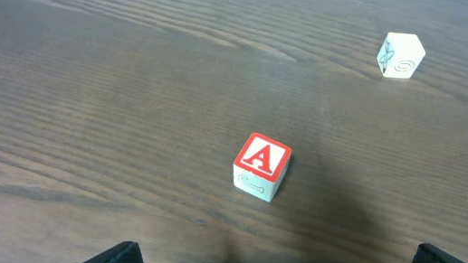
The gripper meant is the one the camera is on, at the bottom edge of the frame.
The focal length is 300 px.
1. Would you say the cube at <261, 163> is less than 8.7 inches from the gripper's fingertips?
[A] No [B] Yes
B
